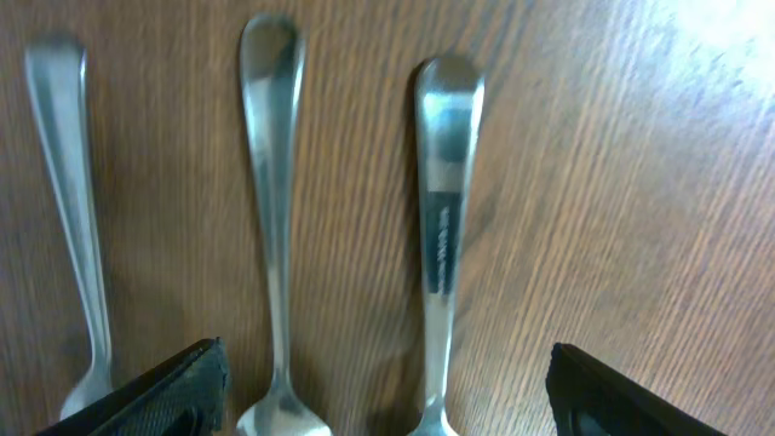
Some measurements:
- From the camera's view, which side of the thin metal utensil near (279, 416) should you push, left or right, to slide it away from the spoon near (55, 59)?
= left
- If I crop a thin strip at a time from the right side, which of the spoon near (55, 59) or the thin metal utensil near (279, 416) stays in the picture longer?
= the spoon
- If you pan a magnifier downward starting at the photo's top edge, which of the thin metal utensil near (279, 416) or the spoon near (55, 59) does it pass over first?
= the spoon
